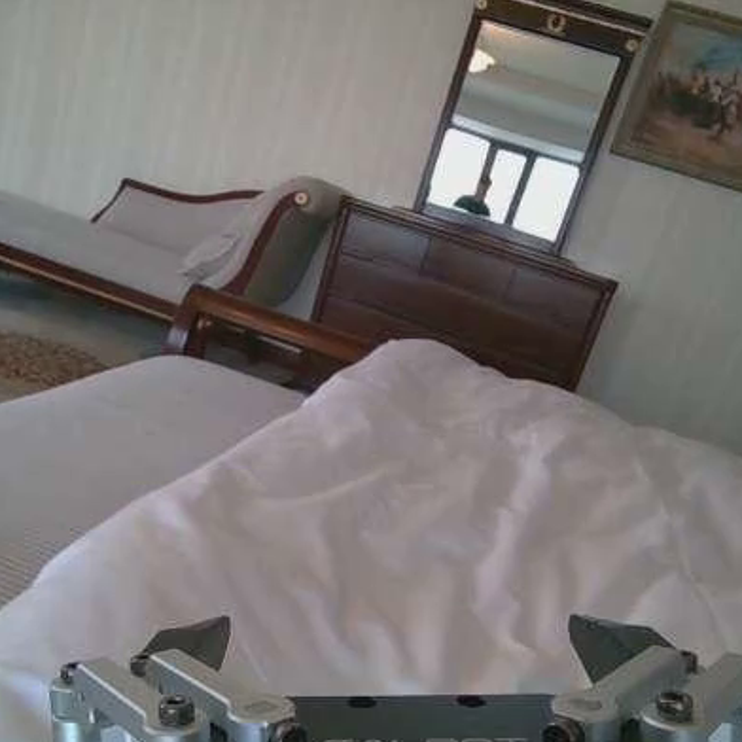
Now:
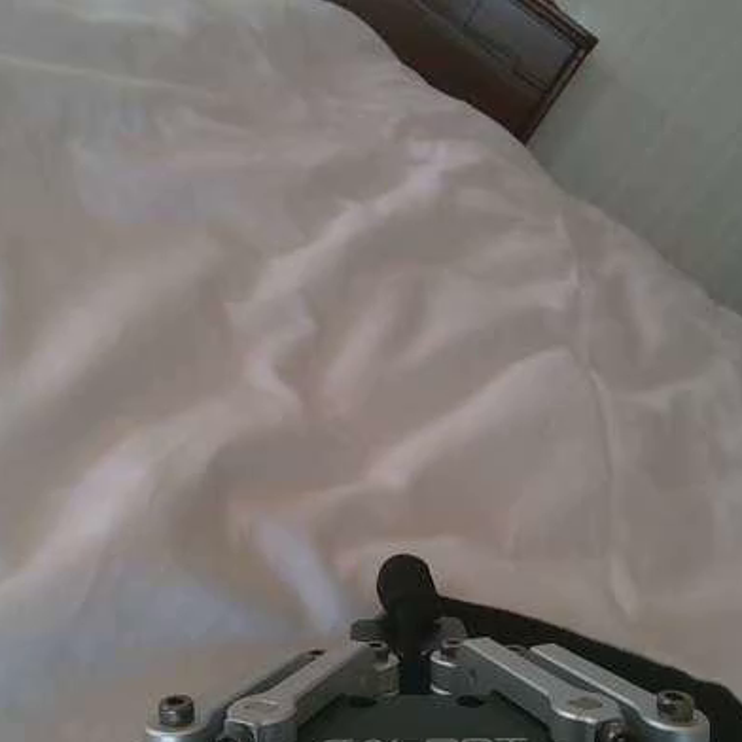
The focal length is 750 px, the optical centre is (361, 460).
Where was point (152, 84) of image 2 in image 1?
[373, 474]
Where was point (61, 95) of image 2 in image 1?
[346, 505]
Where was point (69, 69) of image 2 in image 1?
[339, 485]
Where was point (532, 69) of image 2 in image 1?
[567, 314]
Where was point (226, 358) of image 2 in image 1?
[486, 636]
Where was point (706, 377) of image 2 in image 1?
out of view
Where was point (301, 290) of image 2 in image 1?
[502, 582]
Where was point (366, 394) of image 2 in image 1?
[563, 639]
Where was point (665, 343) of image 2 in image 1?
out of view
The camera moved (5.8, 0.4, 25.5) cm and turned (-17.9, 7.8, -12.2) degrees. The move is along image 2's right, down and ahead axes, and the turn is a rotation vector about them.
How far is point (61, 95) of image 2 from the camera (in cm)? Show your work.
Same point in image 1: (346, 505)
Lens distortion: small
Corrected for the turn = (346, 505) rotated by (17.9, -7.8, 12.2) degrees = (257, 251)
Parallax in x = 257 - 61 = 196 px
Pixels from centre = 257 - 361 = -104 px
Depth = (focal length · move right - pixels from centre · move ahead) / parallax = (750 · 5.8 - (-104) · 25.5) / 196 = (4350 - (-2652)) / 196 = 7002 / 196 = 35.7 cm
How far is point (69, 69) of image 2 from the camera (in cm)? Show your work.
Same point in image 1: (339, 485)
Lens distortion: small
Corrected for the turn = (339, 485) rotated by (17.9, -7.8, 12.2) degrees = (254, 228)
Parallax in x = 254 - 69 = 185 px
Pixels from centre = 254 - 361 = -107 px
Depth = (focal length · move right - pixels from centre · move ahead) / parallax = (750 · 5.8 - (-107) · 25.5) / 185 = (4350 - (-2728.5)) / 185 = 7078.5 / 185 = 38.3 cm
